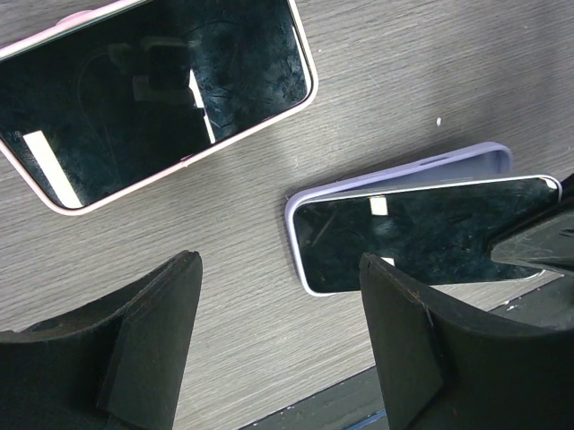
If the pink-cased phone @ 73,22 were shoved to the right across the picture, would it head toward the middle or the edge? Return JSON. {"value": "the middle"}
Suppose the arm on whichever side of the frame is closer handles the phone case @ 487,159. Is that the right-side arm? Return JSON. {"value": "yes"}
